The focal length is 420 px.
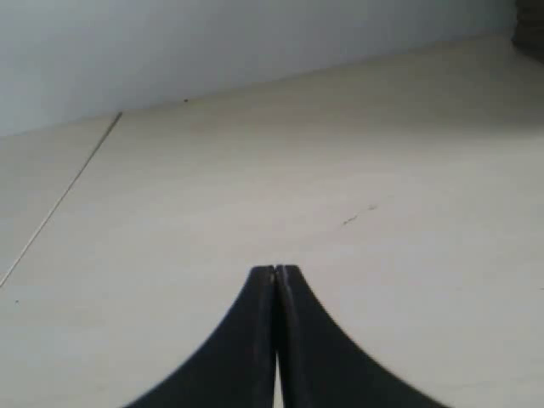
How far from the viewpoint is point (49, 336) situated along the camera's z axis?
356 millimetres

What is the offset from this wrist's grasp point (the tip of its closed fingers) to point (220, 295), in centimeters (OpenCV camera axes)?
(-4.3, 5.9, 22.6)

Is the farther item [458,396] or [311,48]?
[311,48]

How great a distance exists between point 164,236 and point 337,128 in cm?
24.2

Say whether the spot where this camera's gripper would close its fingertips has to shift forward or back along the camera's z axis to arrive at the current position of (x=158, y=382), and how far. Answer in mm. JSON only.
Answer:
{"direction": "forward", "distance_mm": 178}

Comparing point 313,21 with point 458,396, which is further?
point 313,21

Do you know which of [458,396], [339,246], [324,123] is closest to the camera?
[458,396]

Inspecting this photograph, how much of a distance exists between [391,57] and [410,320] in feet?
1.514

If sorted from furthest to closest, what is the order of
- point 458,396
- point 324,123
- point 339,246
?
point 324,123
point 339,246
point 458,396

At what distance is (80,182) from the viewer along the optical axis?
557 millimetres

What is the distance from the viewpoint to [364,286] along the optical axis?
320mm

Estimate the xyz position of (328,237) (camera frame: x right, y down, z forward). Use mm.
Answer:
(51, 46, 369)

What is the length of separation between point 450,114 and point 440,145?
0.064m

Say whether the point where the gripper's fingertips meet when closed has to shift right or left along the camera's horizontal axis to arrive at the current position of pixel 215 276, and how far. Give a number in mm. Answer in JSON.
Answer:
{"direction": "left", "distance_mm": 49}

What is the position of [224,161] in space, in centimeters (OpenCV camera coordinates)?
(-5.6, -3.0, 51.7)

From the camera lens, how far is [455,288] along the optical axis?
0.300 meters

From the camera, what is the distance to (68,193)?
0.541 m

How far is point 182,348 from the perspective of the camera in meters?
0.314

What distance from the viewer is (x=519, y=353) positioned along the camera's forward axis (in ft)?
0.834

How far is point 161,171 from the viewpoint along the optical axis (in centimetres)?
53.2

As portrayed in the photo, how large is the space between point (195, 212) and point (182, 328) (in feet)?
0.469

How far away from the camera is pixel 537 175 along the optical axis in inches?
14.53

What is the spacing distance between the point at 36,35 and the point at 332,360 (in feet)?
2.374

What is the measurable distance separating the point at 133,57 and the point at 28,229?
30.7 cm

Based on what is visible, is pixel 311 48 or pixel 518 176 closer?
pixel 518 176

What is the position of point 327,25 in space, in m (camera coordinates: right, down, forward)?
(0.084, -0.233, 0.616)

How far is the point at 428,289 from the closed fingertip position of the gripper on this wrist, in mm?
221
